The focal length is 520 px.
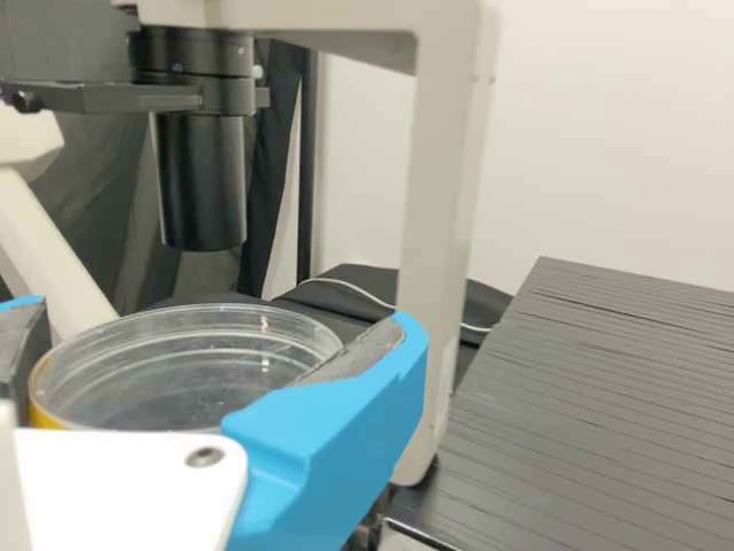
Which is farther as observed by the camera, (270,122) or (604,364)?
(270,122)

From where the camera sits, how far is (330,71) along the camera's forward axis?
37.41 inches

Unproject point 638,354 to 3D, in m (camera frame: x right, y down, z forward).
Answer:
(0.221, 0.065, 0.424)

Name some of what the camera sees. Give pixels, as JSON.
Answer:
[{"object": "clear petri dish", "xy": [189, 372]}]

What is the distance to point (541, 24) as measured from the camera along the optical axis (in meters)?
0.78

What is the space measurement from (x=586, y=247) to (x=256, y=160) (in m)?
0.66

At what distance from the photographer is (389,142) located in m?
0.94

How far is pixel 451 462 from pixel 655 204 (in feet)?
2.17

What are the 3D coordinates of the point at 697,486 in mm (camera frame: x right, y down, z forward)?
(180, 115, 281)

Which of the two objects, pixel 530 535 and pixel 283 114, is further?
pixel 283 114

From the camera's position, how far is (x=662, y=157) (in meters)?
0.76

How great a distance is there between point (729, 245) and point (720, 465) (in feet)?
1.93

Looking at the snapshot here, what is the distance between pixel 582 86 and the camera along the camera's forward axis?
0.78 metres

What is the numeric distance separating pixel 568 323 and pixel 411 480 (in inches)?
10.84

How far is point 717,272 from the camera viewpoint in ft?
2.55

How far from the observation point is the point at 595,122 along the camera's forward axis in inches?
30.74

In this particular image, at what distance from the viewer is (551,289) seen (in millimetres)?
545

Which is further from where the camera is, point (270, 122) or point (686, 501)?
point (270, 122)
